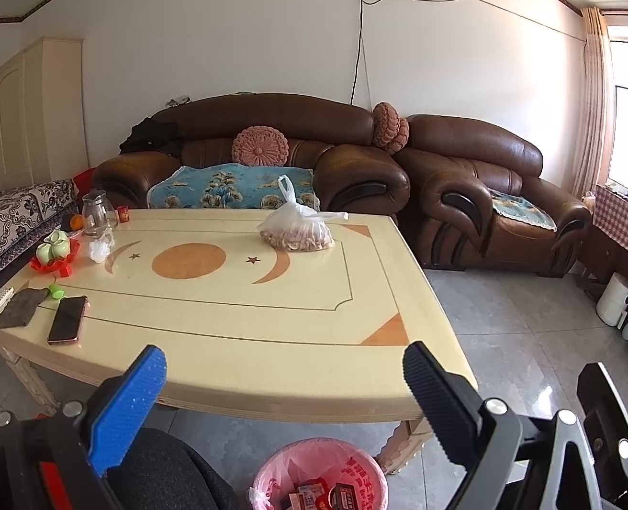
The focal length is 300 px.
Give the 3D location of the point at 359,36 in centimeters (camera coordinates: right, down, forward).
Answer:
(38.4, -165.6, 176.4)

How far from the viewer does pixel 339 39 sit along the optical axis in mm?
1785

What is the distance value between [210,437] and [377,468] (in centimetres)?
53.7

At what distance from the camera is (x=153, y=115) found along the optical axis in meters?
1.87

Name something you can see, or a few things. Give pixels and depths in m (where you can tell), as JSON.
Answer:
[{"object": "pink-lined trash bin", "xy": [319, 493], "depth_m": 0.561}, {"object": "crumpled white wrapper", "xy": [100, 250], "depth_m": 0.684}, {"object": "glass jar", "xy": [98, 214]}, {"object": "green cap", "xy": [56, 291], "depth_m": 0.536}, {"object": "phone", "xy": [68, 320], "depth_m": 0.463}, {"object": "dark cloth", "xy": [21, 308]}]

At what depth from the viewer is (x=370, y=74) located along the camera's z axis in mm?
1915

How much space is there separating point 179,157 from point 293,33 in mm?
1282

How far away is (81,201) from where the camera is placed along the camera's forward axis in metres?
1.76

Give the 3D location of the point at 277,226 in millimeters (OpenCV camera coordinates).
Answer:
(-104, -81, 832)

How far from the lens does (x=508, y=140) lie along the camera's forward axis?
1868 mm

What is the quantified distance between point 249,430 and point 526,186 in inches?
97.52

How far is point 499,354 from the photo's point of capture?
1088 mm

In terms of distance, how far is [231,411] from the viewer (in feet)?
1.43

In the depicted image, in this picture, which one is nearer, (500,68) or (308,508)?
(308,508)

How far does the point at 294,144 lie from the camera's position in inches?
74.01

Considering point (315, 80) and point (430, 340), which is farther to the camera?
point (315, 80)

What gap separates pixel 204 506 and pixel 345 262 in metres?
0.65

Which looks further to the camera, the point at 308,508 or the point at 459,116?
the point at 459,116
